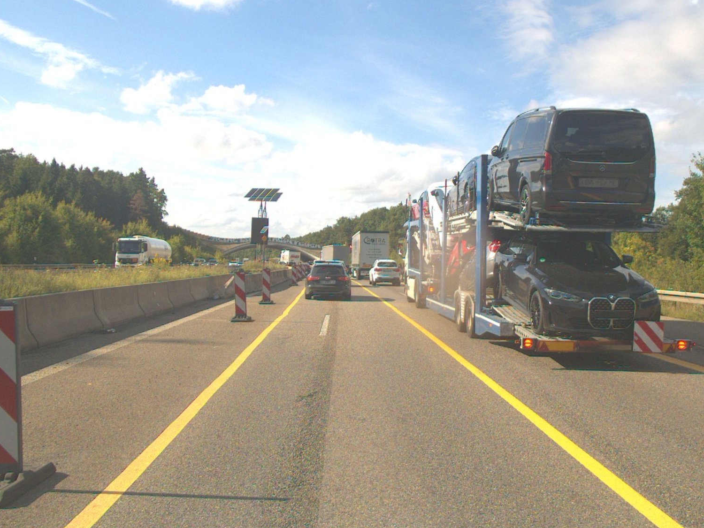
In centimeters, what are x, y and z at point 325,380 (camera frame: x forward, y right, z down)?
(970, -34, 142)

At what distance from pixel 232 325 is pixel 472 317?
558 cm

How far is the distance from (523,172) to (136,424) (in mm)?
9248

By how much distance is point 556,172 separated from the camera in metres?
11.2

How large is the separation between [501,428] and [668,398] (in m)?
2.90

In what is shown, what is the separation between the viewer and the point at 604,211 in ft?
37.8

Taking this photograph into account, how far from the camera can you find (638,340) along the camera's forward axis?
11.3m

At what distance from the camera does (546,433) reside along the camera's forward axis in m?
6.79

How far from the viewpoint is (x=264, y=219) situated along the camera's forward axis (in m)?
62.0

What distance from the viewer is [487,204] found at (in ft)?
46.3

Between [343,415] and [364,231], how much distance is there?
5746 cm

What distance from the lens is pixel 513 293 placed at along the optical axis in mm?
13823

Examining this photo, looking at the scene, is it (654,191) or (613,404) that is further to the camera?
(654,191)

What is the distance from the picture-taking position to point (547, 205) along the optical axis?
37.1 feet

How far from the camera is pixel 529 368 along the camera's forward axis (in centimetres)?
1118

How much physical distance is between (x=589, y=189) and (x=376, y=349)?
14.5ft

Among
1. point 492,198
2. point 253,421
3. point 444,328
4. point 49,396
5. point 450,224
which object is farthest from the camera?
point 450,224

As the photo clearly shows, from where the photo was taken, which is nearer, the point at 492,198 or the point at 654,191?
the point at 654,191

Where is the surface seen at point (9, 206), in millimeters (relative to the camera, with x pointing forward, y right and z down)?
(60260, -27066, -4331)

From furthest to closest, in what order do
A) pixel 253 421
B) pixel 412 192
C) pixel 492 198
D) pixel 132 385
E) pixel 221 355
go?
pixel 412 192, pixel 492 198, pixel 221 355, pixel 132 385, pixel 253 421

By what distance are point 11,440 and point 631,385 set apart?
750cm

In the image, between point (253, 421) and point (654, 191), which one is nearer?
point (253, 421)

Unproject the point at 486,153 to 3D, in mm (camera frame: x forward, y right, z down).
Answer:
(14163, 2534, -1982)
